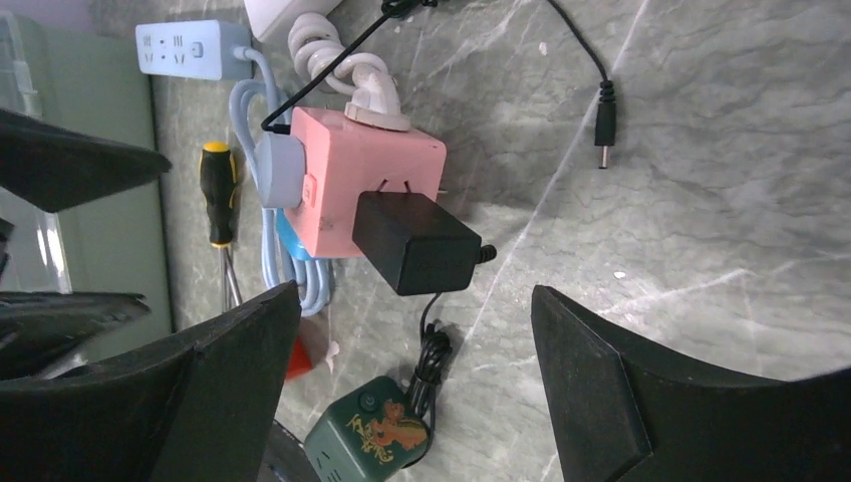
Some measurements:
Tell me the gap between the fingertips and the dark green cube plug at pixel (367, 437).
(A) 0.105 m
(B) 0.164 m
(B)
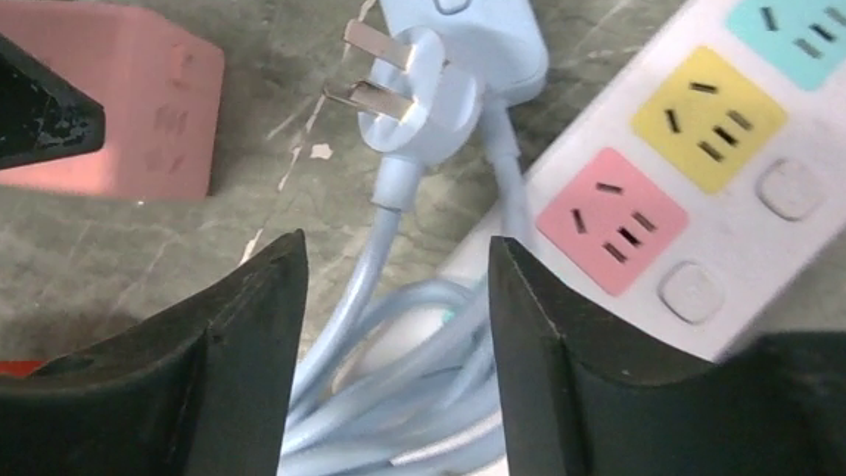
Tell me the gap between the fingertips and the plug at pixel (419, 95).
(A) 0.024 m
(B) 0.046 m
(B)
